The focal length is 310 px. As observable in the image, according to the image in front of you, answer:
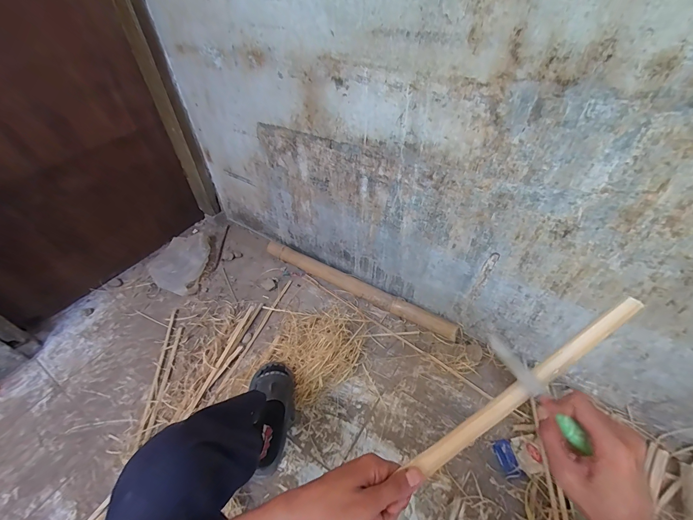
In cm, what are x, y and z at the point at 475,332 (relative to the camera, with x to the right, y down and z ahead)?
(45.3, 25.5, 108.7)

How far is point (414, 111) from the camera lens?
2.426 ft

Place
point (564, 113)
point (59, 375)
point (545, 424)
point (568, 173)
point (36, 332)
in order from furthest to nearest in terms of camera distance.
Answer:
point (36, 332), point (59, 375), point (568, 173), point (564, 113), point (545, 424)

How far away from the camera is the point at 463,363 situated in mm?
1038

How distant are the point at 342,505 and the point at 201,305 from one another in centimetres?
113.6

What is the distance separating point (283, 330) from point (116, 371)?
0.614m

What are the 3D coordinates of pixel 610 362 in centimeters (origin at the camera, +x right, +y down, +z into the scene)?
(73.6, 28.7, 86.0)

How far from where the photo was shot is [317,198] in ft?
3.728

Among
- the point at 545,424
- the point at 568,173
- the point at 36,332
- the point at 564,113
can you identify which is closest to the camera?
the point at 545,424

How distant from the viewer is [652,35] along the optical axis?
18.42 inches

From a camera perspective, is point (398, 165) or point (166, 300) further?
point (166, 300)

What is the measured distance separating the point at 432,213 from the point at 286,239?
772 mm

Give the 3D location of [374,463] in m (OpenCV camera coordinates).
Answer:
(0.032, 0.232, 0.351)

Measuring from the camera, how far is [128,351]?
116.4 centimetres

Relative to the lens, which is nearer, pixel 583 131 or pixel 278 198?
pixel 583 131

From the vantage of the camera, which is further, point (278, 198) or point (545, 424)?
point (278, 198)

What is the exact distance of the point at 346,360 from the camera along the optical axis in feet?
3.289

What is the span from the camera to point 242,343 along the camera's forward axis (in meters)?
1.130

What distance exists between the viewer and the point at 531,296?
875 mm

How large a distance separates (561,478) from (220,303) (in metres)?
1.201

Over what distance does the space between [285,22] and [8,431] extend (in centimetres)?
151.3

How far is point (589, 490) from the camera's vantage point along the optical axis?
0.959 feet

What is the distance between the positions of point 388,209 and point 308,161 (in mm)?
322
